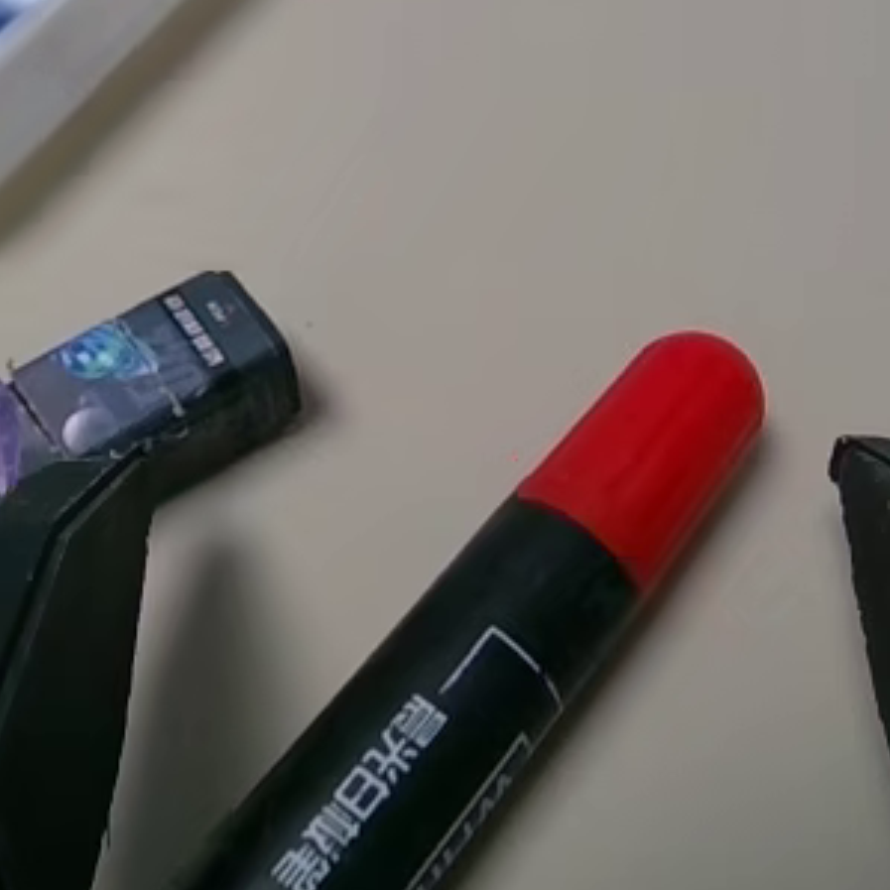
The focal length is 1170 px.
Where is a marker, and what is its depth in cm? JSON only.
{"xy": [644, 447], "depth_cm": 12.2}
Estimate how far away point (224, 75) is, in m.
0.170
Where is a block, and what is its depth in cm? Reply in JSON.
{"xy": [96, 391], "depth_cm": 12.7}
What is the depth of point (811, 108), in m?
0.164
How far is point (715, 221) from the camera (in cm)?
15.3
